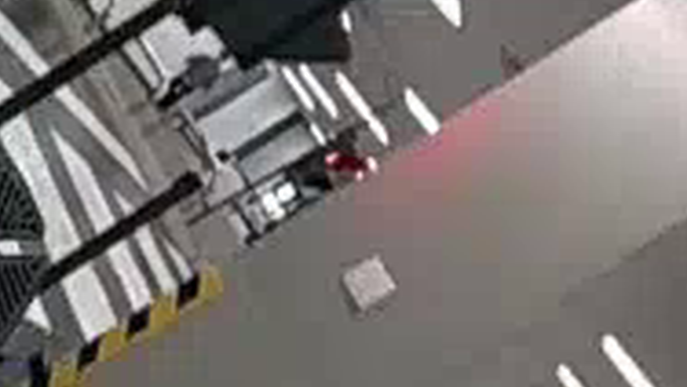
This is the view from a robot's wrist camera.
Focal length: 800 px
distance camera to the spot at pixel (451, 374) (m) ... 2.19
the spot at pixel (652, 144) camera range (m) ... 2.36
the spot at pixel (177, 264) → the spot at pixel (451, 374) length (m) ... 4.90
